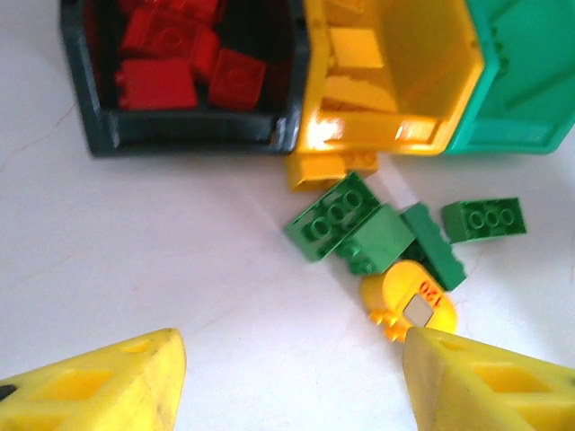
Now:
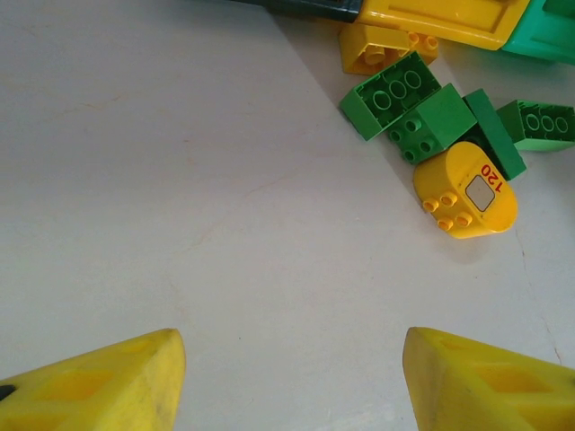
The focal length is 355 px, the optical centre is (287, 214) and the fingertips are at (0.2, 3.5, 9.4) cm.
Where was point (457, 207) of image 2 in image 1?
[398, 326]
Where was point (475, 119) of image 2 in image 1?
[413, 236]
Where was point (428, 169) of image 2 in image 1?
[370, 285]
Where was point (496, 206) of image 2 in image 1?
[435, 321]
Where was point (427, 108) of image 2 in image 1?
[364, 233]
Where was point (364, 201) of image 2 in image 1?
[310, 321]
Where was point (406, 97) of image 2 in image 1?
[346, 218]
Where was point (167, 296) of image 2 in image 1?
out of view
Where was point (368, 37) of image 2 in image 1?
[305, 171]
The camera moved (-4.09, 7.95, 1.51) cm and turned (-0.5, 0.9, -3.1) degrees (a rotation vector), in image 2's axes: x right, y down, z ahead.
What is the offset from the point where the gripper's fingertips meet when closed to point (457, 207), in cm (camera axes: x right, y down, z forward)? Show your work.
In image 1: (398, 326)
Lens distortion: small
Corrected for the turn = (398, 326) rotated by (0.5, -0.9, 3.1) degrees = (386, 328)
Parallax in y = 328 - 207 = 121 px
Pixels from centre = 328 - 214 = 114 px
Depth = (focal length * move down - pixels from centre * move ahead) / parallax = (355 * 7.95 - 114 * 1.51) / 121 = (2822.25 - 172.14) / 121 = 2650.11 / 121 = 21.9 cm
Right of the camera = (x - centre x) * depth / focal length = (457 - 287) * 21.9 / 355 = 10.5 cm
Down from the camera = (y - centre y) * depth / focal length = (207 - 214) * 21.9 / 355 = -0.4 cm
From the fingertips = (right, down, depth) - fingertips = (10.5, -0.4, 21.9) - (0.2, 3.5, 9.4) = (10.3, -3.9, 12.5) cm
Would closing now pinch that exact spot? no
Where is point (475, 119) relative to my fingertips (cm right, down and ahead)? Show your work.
In image 1: (413, 236)
Lens distortion: small
Corrected for the turn = (413, 236) rotated by (0.5, -0.9, 3.1) degrees = (405, 239)
Parallax in y = 239 - 119 = 120 px
Pixels from centre = 239 - 214 = 25 px
Depth = (focal length * move down - pixels from centre * move ahead) / parallax = (355 * 7.95 - 25 * 1.51) / 120 = (2822.25 - 37.75) / 120 = 2784.5 / 120 = 23.2 cm
Right of the camera = (x - centre x) * depth / focal length = (475 - 287) * 23.2 / 355 = 12.3 cm
Down from the camera = (y - centre y) * depth / focal length = (119 - 214) * 23.2 / 355 = -6.2 cm
From the fingertips = (right, down, depth) - fingertips = (12.3, -6.2, 23.2) - (0.2, 3.5, 9.4) = (12.1, -9.7, 13.8) cm
Would closing now pinch that exact spot? no
